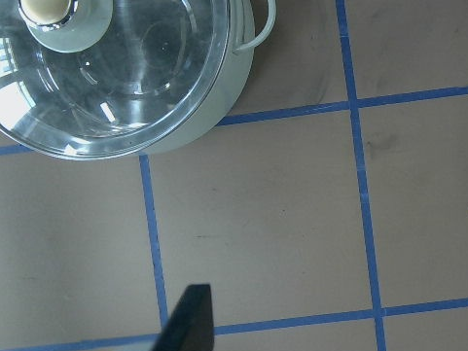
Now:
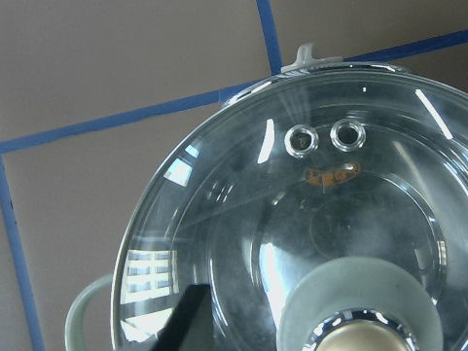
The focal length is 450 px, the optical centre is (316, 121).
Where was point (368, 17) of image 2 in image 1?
out of view
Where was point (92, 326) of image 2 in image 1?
out of view
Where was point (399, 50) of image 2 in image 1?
out of view
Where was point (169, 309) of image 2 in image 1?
out of view
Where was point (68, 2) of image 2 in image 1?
out of view
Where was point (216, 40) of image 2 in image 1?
out of view
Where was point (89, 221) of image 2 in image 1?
out of view
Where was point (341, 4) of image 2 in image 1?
out of view
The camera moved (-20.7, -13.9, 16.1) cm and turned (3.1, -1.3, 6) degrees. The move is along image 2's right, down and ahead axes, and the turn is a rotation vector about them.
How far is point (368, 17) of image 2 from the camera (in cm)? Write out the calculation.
Match in image 1: out of view, so can't triangulate
Estimated depth ≈ 35.6 cm
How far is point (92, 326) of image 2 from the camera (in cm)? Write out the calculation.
Match in image 1: out of view, so can't triangulate
Estimated depth ≈ 36.2 cm
